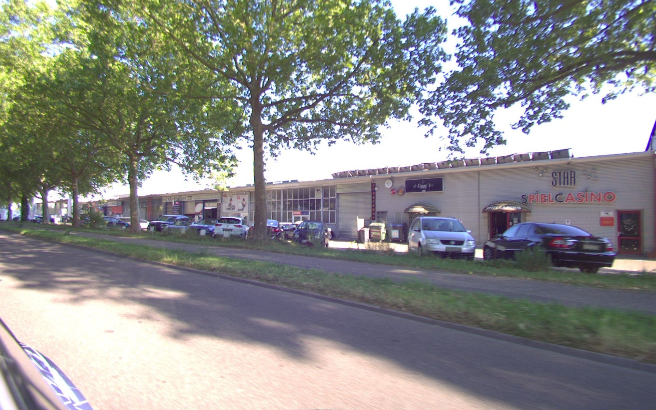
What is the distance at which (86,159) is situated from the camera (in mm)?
36334

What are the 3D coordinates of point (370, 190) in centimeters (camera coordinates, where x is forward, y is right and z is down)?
(2859, 395, -107)

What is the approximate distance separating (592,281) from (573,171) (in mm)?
15634

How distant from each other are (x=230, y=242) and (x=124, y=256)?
527 cm

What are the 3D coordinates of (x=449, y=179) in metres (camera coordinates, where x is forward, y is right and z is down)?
(24.24, 9.00, -1.71)

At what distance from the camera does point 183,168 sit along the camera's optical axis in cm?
2791

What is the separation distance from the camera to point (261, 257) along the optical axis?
11989 millimetres

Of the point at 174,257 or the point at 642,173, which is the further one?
the point at 642,173

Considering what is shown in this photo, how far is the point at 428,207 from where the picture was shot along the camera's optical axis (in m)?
24.8

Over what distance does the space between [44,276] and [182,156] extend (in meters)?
22.8

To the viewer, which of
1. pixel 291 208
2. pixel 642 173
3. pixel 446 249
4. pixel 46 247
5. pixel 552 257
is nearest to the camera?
pixel 552 257

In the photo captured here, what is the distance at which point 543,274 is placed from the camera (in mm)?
8528

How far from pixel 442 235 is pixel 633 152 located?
45.6 feet

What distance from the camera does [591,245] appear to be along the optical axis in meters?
8.83

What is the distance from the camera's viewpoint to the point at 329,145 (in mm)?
18428

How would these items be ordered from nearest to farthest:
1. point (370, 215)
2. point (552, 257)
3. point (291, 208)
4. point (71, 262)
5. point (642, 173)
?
point (552, 257)
point (71, 262)
point (642, 173)
point (370, 215)
point (291, 208)

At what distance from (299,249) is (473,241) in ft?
21.6

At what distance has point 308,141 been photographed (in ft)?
65.2

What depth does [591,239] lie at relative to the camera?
8843mm

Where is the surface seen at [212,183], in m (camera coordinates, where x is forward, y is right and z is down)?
(30.12, -9.80, -1.76)

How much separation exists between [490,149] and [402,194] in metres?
13.9

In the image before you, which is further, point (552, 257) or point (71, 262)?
point (71, 262)

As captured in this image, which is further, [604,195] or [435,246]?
[604,195]
